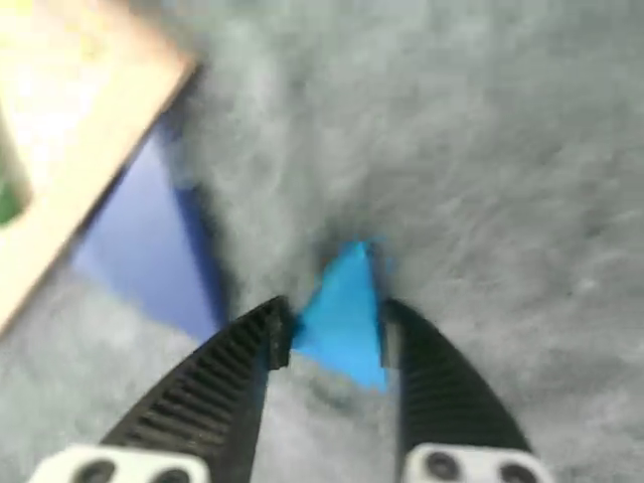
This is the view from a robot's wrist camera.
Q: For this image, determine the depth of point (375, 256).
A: 11.7 centimeters
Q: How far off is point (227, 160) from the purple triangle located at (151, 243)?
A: 3.0 centimeters
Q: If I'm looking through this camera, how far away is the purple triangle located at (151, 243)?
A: 11.4 centimeters
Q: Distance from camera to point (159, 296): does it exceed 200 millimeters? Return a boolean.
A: false
